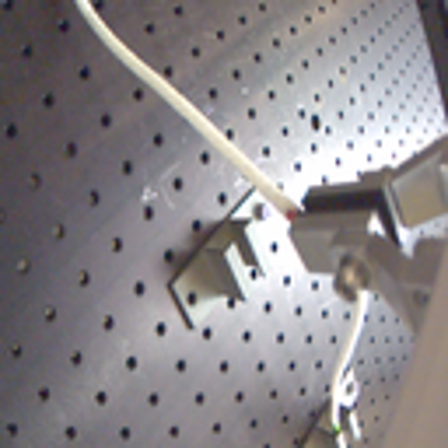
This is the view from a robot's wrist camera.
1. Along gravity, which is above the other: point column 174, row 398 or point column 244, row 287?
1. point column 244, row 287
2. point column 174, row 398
1
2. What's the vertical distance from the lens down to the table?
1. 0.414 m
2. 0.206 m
2
